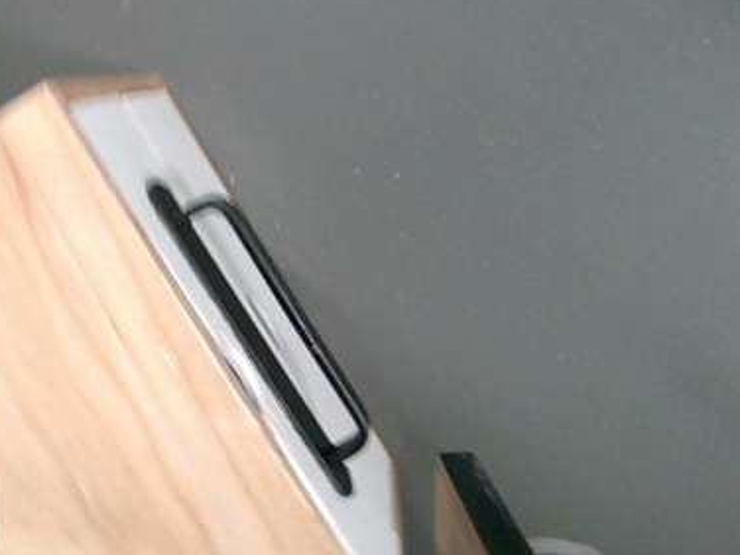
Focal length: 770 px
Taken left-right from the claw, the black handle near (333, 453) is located 49 mm to the right.
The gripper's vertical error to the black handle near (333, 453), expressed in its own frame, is 92 mm down.
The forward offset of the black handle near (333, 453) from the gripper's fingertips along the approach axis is 253 mm.
